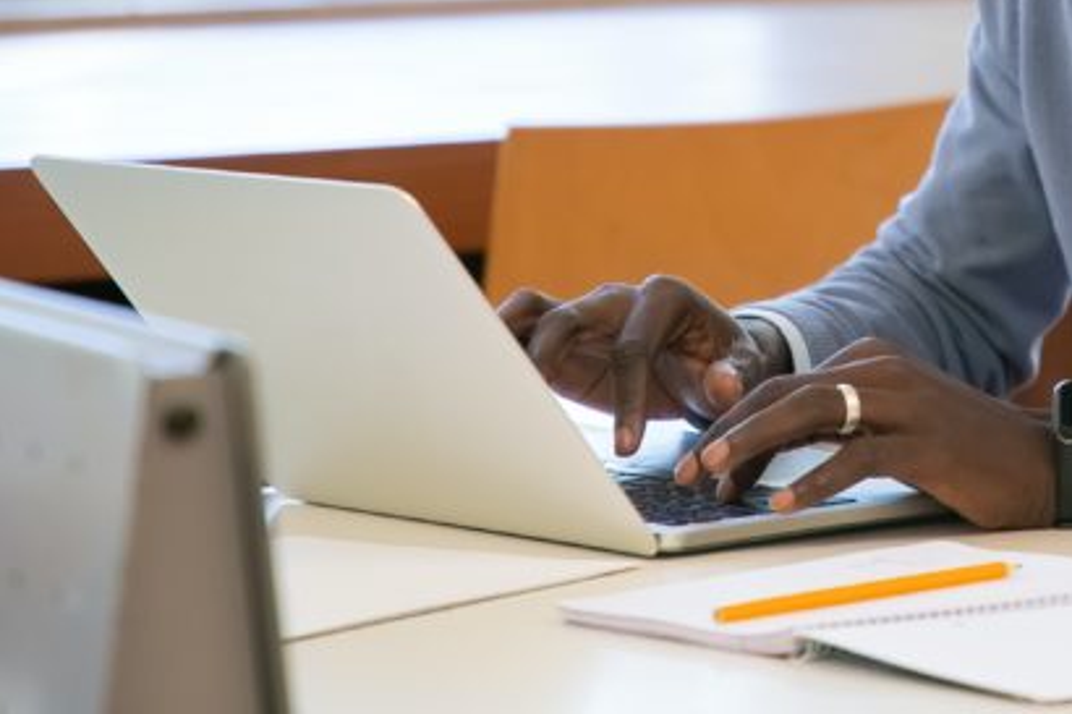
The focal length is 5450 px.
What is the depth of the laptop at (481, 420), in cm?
210.0
